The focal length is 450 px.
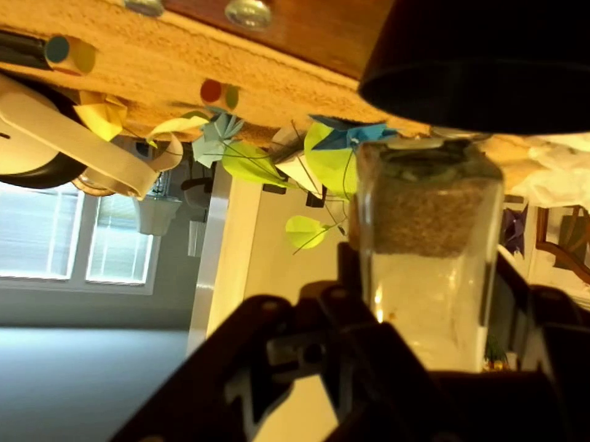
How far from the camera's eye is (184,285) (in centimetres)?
504.2

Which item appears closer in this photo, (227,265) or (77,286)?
(227,265)

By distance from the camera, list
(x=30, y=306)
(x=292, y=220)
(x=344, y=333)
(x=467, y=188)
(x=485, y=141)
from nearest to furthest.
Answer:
(x=344, y=333), (x=467, y=188), (x=485, y=141), (x=292, y=220), (x=30, y=306)

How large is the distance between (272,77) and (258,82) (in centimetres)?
1.2

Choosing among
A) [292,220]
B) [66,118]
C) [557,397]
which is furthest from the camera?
[292,220]

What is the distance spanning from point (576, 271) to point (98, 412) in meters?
3.563

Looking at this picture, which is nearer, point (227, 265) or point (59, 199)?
point (227, 265)

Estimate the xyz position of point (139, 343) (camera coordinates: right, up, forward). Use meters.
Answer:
(-1.524, -1.215, 4.612)

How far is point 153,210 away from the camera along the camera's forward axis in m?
4.492

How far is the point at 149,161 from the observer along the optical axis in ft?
1.776

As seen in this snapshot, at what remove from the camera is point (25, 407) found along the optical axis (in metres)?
3.586

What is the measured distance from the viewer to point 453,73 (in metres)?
0.180

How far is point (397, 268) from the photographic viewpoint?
13.7cm

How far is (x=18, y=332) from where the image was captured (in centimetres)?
455.3

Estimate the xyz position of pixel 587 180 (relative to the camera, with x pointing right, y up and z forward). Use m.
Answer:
(0.207, 0.029, 0.303)

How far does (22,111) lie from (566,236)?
1.437 m

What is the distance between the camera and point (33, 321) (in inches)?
184.86

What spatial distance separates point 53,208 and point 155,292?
4.314ft

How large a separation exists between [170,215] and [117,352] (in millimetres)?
1378

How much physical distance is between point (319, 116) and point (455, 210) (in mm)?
249

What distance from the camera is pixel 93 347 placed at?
4448mm

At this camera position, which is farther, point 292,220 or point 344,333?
point 292,220

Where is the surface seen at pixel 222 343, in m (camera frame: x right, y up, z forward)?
(-0.016, -0.028, 0.104)
